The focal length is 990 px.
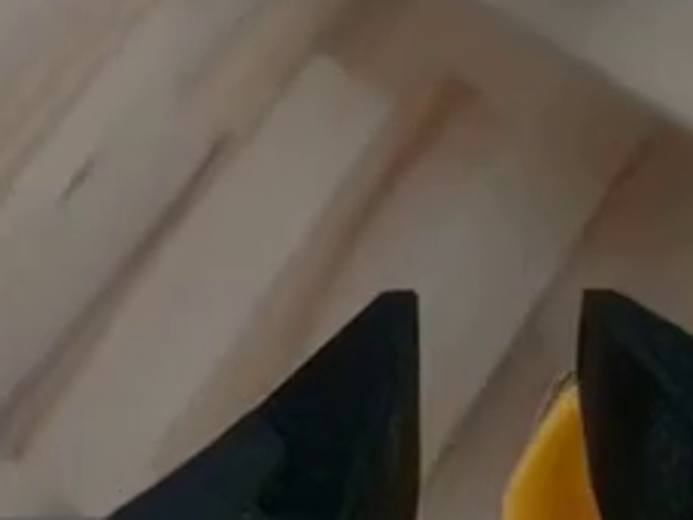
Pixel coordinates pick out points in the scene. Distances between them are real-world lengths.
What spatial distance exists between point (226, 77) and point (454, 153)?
10.2cm

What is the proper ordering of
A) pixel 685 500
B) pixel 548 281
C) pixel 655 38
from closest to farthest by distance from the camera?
pixel 685 500, pixel 655 38, pixel 548 281

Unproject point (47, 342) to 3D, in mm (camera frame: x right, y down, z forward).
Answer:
(-119, 32, 409)

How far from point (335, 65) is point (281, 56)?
2.4 cm

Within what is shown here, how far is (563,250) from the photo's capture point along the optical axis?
0.40 m

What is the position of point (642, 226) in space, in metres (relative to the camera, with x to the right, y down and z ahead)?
(0.121, -0.014, 0.395)

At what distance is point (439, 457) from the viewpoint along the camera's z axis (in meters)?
0.39

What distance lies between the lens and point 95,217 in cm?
41.4

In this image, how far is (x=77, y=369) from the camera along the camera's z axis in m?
0.41

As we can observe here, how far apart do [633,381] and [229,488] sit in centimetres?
3.8

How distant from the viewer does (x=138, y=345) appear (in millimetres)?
405

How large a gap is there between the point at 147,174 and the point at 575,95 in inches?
7.16

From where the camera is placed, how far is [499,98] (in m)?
0.41

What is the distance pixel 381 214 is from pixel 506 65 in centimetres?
8.3

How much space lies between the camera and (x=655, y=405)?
80 mm

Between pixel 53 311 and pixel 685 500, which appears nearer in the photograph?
pixel 685 500

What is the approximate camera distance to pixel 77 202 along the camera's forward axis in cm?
41.6

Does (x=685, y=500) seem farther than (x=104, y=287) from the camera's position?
No

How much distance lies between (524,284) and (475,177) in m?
0.05

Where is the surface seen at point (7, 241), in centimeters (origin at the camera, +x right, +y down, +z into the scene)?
(-13.8, -0.8, 41.6)

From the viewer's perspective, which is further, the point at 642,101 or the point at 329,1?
the point at 329,1

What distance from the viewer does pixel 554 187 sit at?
0.40 meters

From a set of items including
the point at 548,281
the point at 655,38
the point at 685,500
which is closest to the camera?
the point at 685,500
